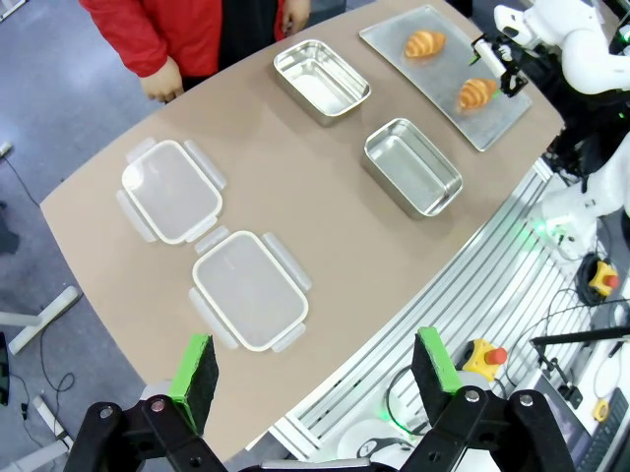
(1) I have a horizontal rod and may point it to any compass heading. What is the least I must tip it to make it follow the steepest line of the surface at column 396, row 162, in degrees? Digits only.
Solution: 1
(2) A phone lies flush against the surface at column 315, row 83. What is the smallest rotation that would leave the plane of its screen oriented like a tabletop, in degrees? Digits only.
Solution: 1
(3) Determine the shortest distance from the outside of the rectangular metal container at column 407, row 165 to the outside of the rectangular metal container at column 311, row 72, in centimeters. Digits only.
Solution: 6
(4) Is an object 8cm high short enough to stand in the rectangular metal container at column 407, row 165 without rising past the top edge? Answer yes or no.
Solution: no
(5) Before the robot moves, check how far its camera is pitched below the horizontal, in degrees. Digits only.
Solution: 73
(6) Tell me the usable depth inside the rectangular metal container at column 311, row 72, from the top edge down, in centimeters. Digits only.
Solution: 5
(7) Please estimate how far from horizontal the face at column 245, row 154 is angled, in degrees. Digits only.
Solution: 0
